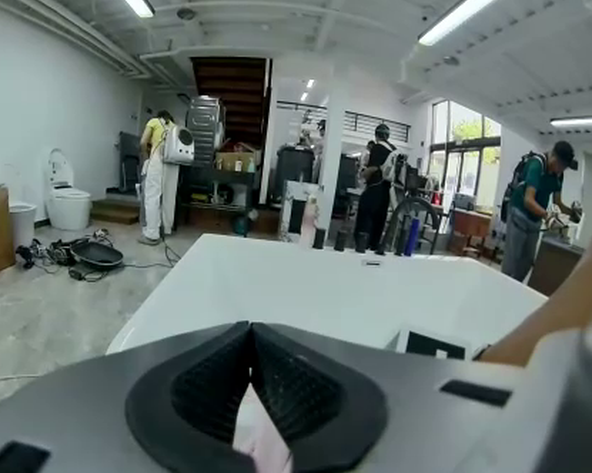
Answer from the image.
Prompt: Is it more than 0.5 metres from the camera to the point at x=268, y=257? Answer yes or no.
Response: Yes

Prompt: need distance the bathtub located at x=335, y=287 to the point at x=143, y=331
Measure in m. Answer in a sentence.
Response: Taking depth into account, the bathtub located at x=335, y=287 and the point at x=143, y=331 are 0.71 metres apart.

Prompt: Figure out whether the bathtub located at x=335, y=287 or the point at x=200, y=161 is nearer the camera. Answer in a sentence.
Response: Checking the point at x=200, y=161 against the bathtub located at x=335, y=287, the one with less depth is the bathtub located at x=335, y=287.

